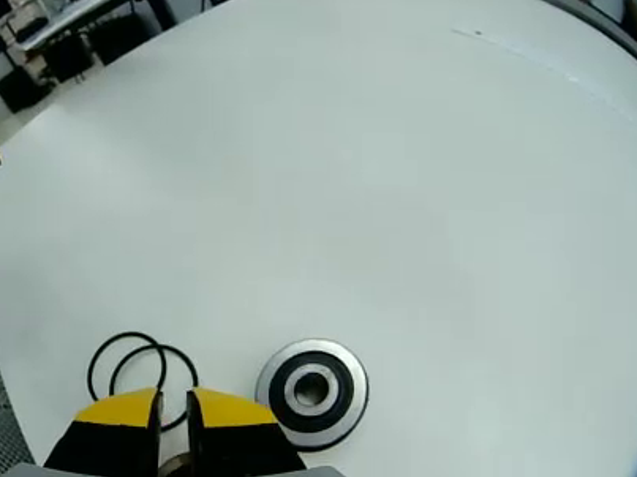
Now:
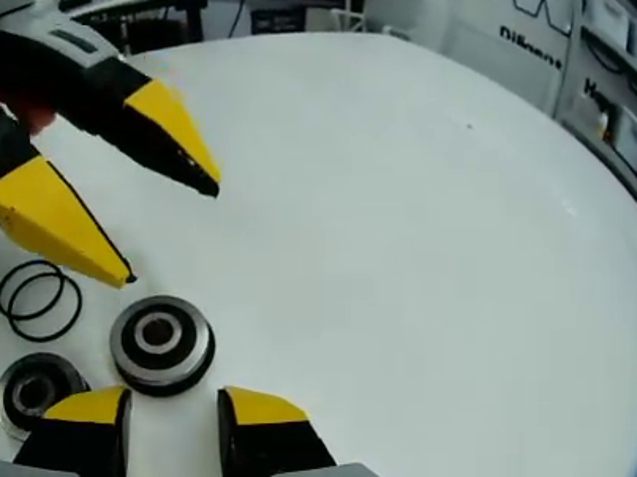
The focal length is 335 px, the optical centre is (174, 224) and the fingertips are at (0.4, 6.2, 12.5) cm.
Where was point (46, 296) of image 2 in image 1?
[154, 373]
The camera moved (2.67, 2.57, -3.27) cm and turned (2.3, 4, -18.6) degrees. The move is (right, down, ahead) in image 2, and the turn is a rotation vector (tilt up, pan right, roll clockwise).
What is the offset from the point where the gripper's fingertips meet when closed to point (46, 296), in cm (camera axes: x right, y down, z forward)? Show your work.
In image 1: (154, 373)
Lens distortion: small
Corrected for the turn = (154, 373) rotated by (-2.3, -4, 18.6) degrees = (80, 373)
Shift in y = 373 - 296 = 77 px
Pixels from centre = 373 - 224 = 149 px
Depth = (focal length * move down - pixels from centre * move ahead) / shift = (335 * 2.57 - 149 * (-3.27)) / 77 = (860.95 - (-487.23)) / 77 = 1348.18 / 77 = 17.5 cm
Right of the camera ≈ -7.2 cm
Down from the camera ≈ 4.0 cm
Offset = (right, down, depth) - fingertips = (-7.2, 4.0, 17.5) - (0.4, 6.2, 12.5) = (-7.6, -2.2, 5.0) cm
Between the fingers? no
